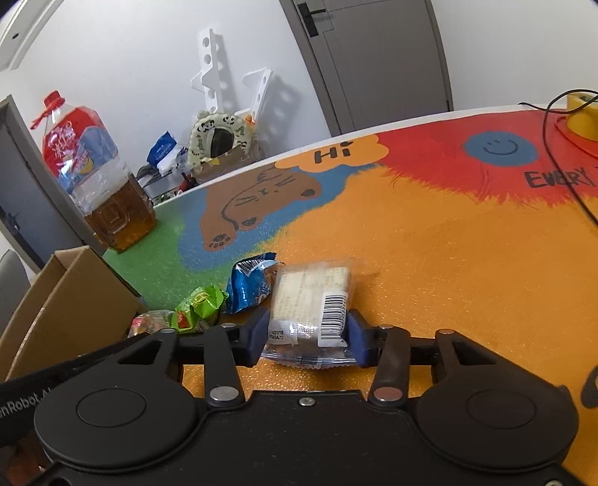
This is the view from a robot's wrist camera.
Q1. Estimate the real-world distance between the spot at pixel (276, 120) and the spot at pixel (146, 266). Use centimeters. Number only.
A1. 160.6

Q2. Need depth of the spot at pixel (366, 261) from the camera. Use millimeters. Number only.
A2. 209

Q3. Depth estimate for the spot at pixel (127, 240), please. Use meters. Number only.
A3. 0.386

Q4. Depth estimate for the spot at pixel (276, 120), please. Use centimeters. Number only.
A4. 168.8

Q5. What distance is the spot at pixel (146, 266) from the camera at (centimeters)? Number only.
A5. 32.6

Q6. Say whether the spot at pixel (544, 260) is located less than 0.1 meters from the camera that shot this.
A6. no

